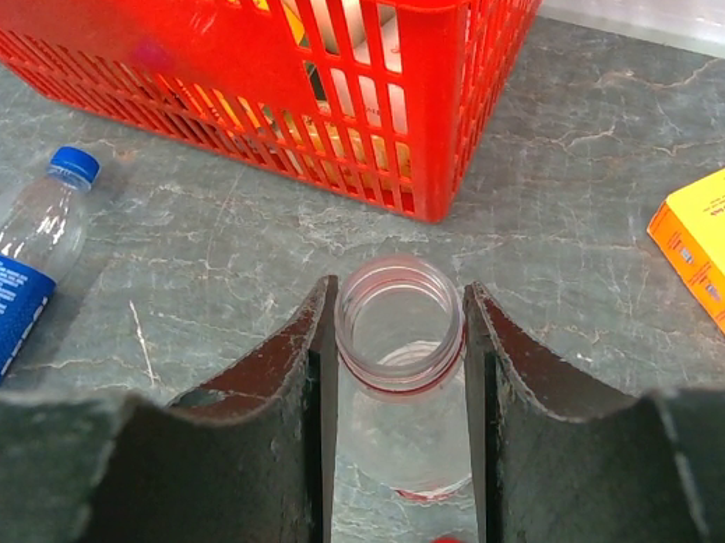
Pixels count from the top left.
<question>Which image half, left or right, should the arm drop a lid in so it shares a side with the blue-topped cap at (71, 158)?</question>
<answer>left</answer>
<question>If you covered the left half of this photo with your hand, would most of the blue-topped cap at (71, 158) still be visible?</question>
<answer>no</answer>
